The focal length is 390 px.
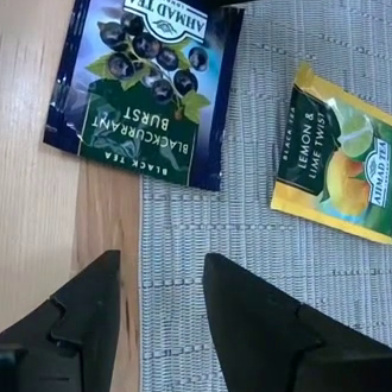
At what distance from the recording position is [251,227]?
0.509ft

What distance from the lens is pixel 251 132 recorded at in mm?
160

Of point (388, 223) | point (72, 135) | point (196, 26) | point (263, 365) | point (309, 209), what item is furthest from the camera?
point (388, 223)

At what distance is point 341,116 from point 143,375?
0.141 metres

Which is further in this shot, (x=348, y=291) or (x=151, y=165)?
(x=348, y=291)

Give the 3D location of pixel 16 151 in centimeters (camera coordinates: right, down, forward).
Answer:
(-5.4, -1.4, 10.9)

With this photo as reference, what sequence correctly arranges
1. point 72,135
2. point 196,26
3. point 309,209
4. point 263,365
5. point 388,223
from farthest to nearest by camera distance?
point 388,223
point 309,209
point 196,26
point 72,135
point 263,365

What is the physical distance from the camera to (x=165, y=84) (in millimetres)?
137

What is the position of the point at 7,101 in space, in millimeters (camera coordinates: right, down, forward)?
(-57, -29, 110)

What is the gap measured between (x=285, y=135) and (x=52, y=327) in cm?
13.2

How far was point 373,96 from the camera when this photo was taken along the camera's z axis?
20.6 centimetres

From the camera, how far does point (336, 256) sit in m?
0.180

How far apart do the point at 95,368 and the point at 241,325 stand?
1.27 inches

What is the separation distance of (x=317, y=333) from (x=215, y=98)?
4.04 inches

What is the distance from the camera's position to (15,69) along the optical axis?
0.112 metres

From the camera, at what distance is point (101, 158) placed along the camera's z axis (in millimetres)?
123

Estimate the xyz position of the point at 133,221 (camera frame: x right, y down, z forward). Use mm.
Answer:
(-21, 9, 128)

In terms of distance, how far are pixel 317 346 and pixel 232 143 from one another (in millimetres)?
102

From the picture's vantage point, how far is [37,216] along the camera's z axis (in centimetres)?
11.1

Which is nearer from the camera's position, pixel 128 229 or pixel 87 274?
pixel 87 274

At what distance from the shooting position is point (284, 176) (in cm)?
16.5

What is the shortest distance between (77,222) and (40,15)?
6.8 centimetres

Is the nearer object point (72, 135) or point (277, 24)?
point (72, 135)
